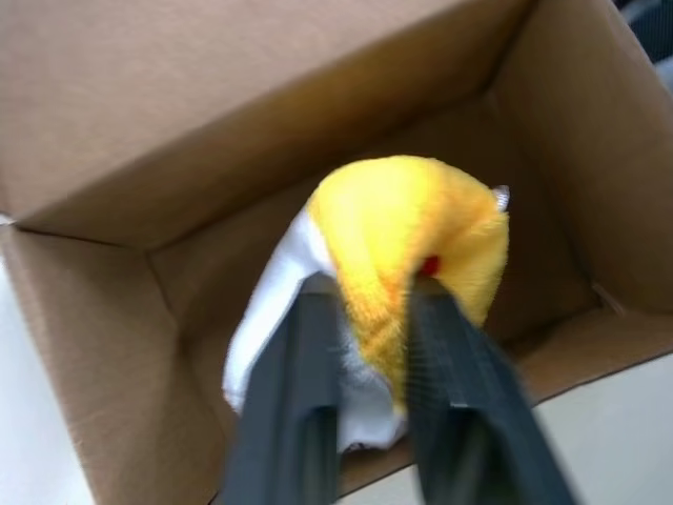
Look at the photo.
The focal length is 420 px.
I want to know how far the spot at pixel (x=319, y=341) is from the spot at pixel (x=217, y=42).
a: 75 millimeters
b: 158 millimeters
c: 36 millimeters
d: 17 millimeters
a

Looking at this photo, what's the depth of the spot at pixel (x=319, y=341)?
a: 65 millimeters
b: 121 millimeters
a

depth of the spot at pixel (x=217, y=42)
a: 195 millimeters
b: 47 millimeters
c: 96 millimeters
c

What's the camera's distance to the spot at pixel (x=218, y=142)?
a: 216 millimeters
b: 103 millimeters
b

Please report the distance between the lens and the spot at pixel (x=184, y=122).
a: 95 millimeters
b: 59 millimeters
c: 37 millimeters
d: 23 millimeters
a

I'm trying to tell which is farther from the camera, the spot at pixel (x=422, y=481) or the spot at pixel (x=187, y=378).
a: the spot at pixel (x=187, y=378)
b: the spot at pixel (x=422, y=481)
a

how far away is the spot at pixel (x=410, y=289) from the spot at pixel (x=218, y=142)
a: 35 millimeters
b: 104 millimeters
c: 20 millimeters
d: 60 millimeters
d

